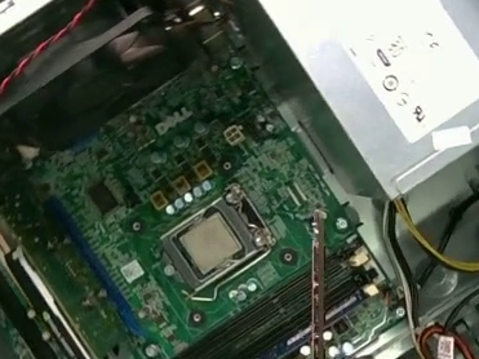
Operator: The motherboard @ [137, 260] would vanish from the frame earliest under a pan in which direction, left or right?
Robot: right
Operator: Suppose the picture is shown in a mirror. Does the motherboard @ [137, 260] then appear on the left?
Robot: no
